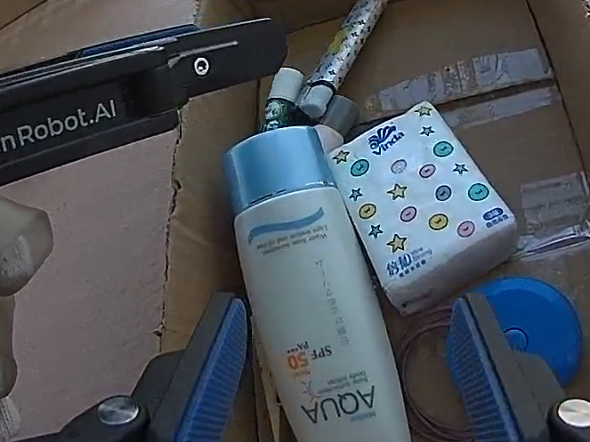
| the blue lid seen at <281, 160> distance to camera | 22 centimetres |
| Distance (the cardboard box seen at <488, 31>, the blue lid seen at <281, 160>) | 13 centimetres |
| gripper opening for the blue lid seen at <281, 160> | 3 centimetres |
